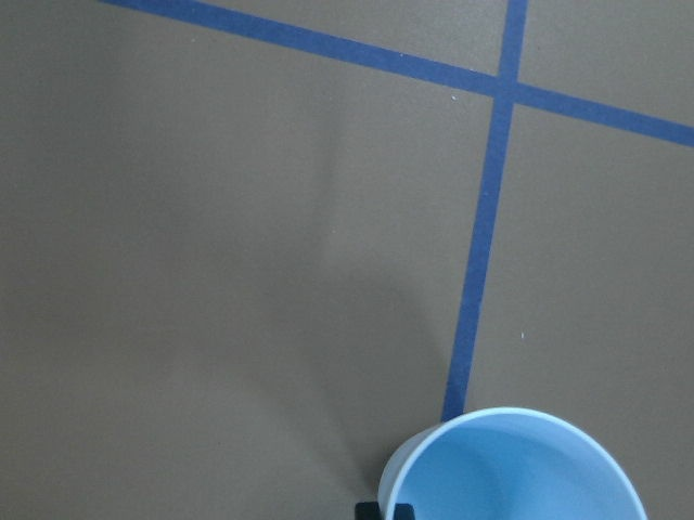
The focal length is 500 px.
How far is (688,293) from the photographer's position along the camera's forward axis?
250 millimetres

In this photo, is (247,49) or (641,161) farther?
(641,161)

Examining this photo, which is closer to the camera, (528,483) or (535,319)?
(528,483)

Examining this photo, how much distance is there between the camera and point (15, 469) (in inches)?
7.88

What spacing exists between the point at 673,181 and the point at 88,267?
275 mm

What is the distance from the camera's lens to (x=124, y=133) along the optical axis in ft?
0.682

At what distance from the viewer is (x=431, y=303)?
9.01 inches

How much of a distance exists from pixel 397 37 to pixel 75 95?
14.0 cm

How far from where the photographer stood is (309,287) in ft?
0.722

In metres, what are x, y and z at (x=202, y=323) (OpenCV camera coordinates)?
(-0.061, 0.026, 0.213)

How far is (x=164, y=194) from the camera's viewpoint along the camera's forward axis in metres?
0.210

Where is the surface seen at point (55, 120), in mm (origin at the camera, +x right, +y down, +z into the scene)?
(-118, -57, 204)

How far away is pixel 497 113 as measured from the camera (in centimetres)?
23.5

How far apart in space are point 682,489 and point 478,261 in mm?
157

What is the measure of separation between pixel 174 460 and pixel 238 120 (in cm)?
14.6

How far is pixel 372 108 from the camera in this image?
0.225m

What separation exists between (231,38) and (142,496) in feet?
0.645

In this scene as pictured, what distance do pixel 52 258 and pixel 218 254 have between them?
0.065 metres

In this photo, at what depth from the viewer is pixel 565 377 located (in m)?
0.240

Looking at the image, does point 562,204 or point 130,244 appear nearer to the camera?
point 130,244

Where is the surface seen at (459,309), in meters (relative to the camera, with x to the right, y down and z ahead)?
(0.052, 0.022, 0.231)
